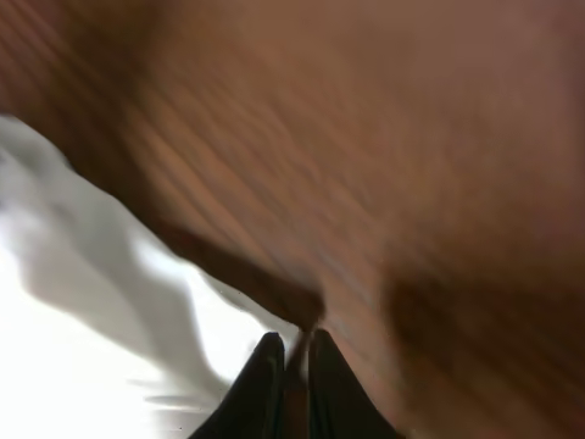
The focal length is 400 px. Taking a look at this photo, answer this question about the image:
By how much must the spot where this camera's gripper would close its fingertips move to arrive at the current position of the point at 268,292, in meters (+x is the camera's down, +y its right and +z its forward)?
(-0.007, -0.009, 0.053)

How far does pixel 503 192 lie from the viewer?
13.5 cm

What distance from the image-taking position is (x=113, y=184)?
17.6cm

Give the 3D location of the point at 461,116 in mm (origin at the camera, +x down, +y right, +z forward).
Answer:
(-38, 62, 144)

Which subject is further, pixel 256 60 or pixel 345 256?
pixel 256 60

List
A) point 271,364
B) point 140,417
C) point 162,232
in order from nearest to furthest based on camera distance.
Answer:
point 271,364, point 140,417, point 162,232

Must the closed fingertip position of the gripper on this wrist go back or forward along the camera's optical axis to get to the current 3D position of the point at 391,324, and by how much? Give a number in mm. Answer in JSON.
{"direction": "forward", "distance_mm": 40}

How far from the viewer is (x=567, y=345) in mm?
121

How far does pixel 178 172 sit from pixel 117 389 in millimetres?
86

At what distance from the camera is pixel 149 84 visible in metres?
0.183

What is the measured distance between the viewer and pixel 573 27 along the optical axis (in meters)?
0.141

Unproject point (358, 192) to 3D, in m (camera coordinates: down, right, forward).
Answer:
(-0.010, 0.025, 0.147)

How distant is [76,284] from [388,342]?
0.111 m

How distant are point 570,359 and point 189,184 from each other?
0.148m

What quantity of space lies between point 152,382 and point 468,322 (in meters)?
0.111

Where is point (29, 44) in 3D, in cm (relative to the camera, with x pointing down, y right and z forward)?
(-9.3, -13.9, 20.8)

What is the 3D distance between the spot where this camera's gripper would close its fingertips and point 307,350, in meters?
0.047

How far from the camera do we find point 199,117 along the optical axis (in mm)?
172

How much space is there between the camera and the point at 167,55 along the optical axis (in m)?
0.184

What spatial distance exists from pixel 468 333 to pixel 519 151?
6.5 cm

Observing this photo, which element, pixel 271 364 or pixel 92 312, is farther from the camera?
pixel 92 312

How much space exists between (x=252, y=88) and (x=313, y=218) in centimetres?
6.4

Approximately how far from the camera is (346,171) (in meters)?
0.150

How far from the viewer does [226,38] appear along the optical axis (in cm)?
17.7

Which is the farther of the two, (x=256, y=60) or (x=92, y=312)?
(x=256, y=60)

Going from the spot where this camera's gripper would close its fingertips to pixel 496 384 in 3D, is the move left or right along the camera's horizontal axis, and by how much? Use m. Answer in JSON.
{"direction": "right", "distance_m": 0.064}

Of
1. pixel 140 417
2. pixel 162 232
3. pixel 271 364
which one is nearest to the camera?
pixel 271 364
